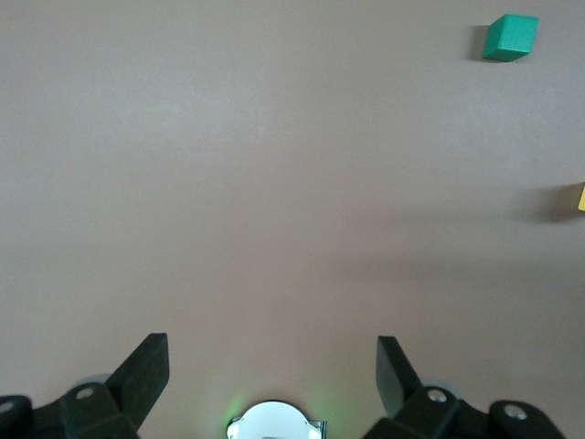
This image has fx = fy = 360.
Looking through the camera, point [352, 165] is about 60.8 centimeters away.
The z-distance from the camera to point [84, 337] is 69.2 centimeters.
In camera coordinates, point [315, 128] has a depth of 59.8 centimeters.
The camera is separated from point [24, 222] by 64.8 centimeters.
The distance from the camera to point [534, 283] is 64.0 centimeters.
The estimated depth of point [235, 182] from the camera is 62.0 centimeters.
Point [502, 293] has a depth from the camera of 64.6 centimeters.
